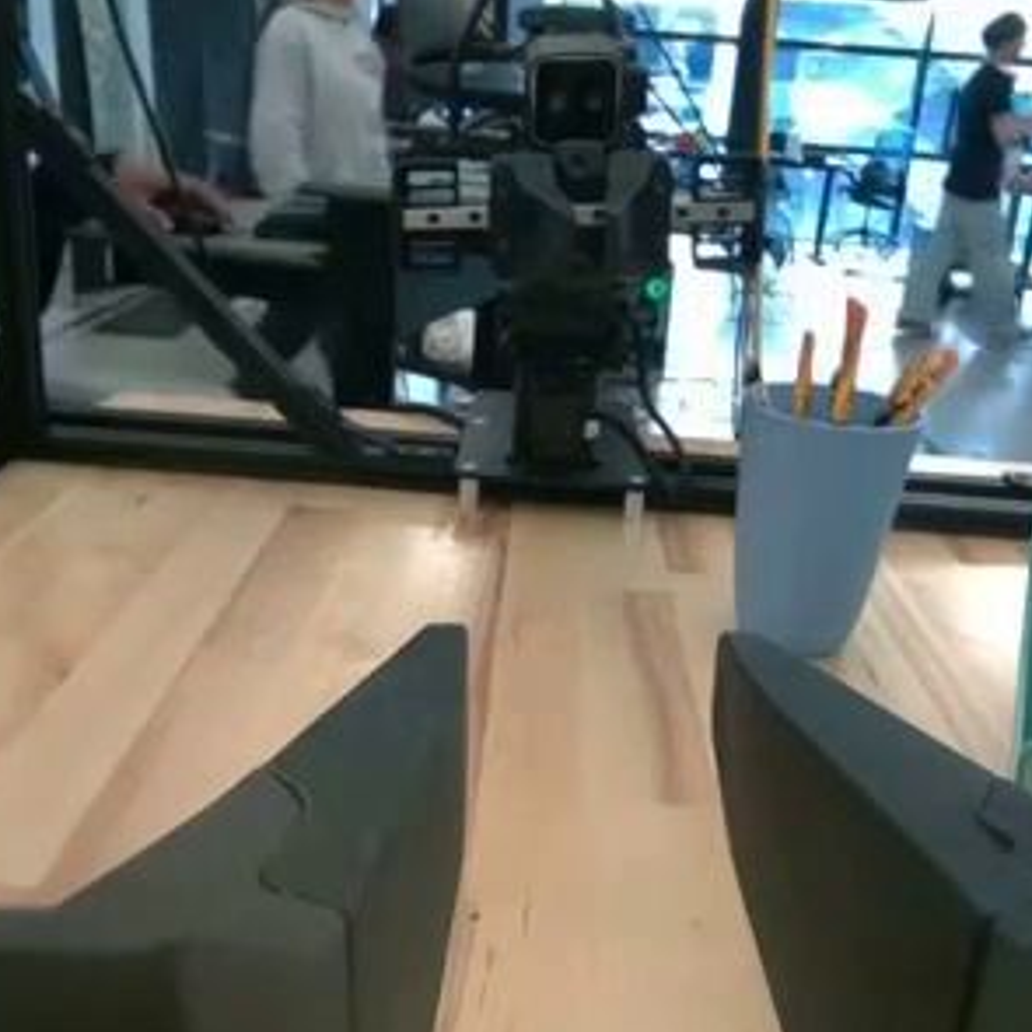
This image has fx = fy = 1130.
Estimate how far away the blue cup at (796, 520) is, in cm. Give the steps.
True span ~ 7.0 cm
Edges: (736, 515), (886, 529)
Span in pixels = sqrt((886 - 736)**2 + (529 - 515)**2) = 151 px
Distance = focal length * true span / span in pixels = 1130 * 7.0 / 151 = 52.4 cm
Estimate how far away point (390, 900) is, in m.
0.065
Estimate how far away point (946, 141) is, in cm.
481.2
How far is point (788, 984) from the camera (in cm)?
8.8
